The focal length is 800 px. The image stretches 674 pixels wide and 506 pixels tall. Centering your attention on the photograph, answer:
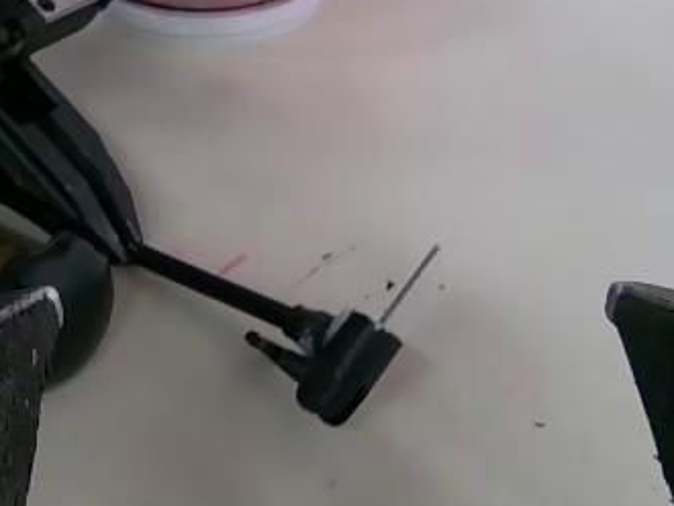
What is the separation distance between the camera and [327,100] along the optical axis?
0.318 meters

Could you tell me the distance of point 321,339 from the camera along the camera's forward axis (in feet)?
0.722

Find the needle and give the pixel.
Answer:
(407,286)

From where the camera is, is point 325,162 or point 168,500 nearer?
point 168,500

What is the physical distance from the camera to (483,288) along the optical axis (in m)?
0.255

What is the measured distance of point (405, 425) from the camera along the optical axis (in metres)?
0.219

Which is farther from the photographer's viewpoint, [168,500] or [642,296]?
[168,500]

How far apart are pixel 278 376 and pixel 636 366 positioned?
138 mm

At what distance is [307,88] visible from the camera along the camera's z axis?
0.324m

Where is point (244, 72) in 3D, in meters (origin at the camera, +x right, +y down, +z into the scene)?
(-0.039, -0.075, 0.330)

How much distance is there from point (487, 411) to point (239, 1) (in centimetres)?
19.6

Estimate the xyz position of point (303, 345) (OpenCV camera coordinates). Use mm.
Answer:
(-10, 26, 226)

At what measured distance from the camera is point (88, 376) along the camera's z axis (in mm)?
221

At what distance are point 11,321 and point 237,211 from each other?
7.38 inches

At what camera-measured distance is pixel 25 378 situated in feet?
0.287

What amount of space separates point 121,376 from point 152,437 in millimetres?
22

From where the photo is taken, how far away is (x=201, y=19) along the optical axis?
337mm
